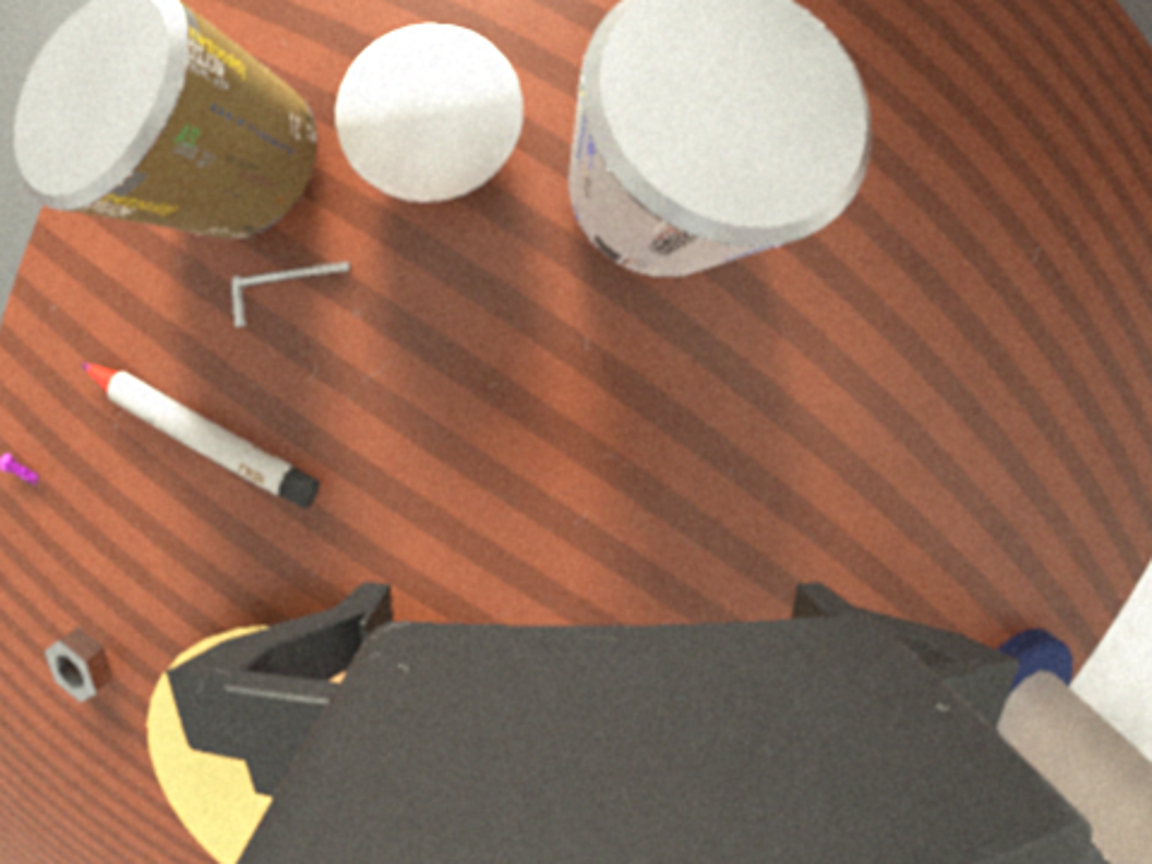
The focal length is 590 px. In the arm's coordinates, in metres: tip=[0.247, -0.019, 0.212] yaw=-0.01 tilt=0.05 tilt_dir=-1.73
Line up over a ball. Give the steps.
Ball: at (428, 114)
Where the gripper would land: (578, 481)
Gap right in the picture: about -0.050 m
Gap up in the picture: about 0.132 m
Picture right, in the arm's axes = (cos(yaw), sin(yaw)) = (cos(-0.01), sin(-0.01)) = (1.000, -0.010)
Picture up, in the arm's axes = (-sin(yaw), cos(yaw)) = (0.010, 1.000)
Move = gap right * picture right + gap up * picture up = -0.050 * (1.000, -0.010) + 0.132 * (0.010, 1.000) = (-0.049, 0.133) m
Goal = tip + move = (0.247, -0.019) + (-0.049, 0.133) = (0.198, 0.114) m
Distance to move = sqrt((-0.049)^2 + 0.133^2) = 0.142 m
Lined up before moving (within 0.02 m)? 0.142 >= 0.02, so no
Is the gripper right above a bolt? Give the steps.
Bolt: at (18, 469)
Where the gripper would land: (578, 481)
Gap right in the picture: about -0.317 m
Gap up in the picture: about 0.002 m
Picture right, in the arm's axes = (cos(yaw), sin(yaw)) = (cos(-0.01), sin(-0.01)) = (1.000, -0.010)
Picture up, in the arm's axes = (-sin(yaw), cos(yaw)) = (0.010, 1.000)
Move = gap right * picture right + gap up * picture up = -0.317 * (1.000, -0.010) + 0.002 * (0.010, 1.000) = (-0.317, 0.005) m
Goal = tip + move = (0.247, -0.019) + (-0.317, 0.005) = (-0.070, -0.014) m
Distance to move = sqrt((-0.317)^2 + 0.005^2) = 0.317 m
Lined up (within 0.02 m)? 0.317 >= 0.02, so no
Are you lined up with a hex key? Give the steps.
Hex key: at (282, 277)
Where the gripper would land: (578, 481)
Gap right in the picture: about -0.127 m
Gap up in the picture: about 0.088 m
Picture right, in the arm's axes = (cos(yaw), sin(yaw)) = (cos(-0.01), sin(-0.01)) = (1.000, -0.010)
Picture up, in the arm's axes = (-sin(yaw), cos(yaw)) = (0.010, 1.000)
Move = gap right * picture right + gap up * picture up = -0.127 * (1.000, -0.010) + 0.088 * (0.010, 1.000) = (-0.126, 0.089) m
Goal = tip + move = (0.247, -0.019) + (-0.126, 0.089) = (0.121, 0.070) m
Distance to move = sqrt((-0.126)^2 + 0.089^2) = 0.154 m
Lined up (within 0.02 m)? 0.154 >= 0.02, so no
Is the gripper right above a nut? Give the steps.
Nut: at (87, 658)
Where the gripper would land: (578, 481)
Gap right in the picture: about -0.282 m
Gap up in the picture: about -0.110 m
Picture right, in the arm's axes = (cos(yaw), sin(yaw)) = (cos(-0.01), sin(-0.01)) = (1.000, -0.010)
Picture up, in the arm's axes = (-sin(yaw), cos(yaw)) = (0.010, 1.000)
Move = gap right * picture right + gap up * picture up = -0.282 * (1.000, -0.010) + (-0.110) * (0.010, 1.000) = (-0.283, -0.107) m
Goal = tip + move = (0.247, -0.019) + (-0.283, -0.107) = (-0.036, -0.126) m
Distance to move = sqrt((-0.283)^2 + (-0.107)^2) = 0.303 m
Lined up (within 0.02 m)? 0.303 >= 0.02, so no
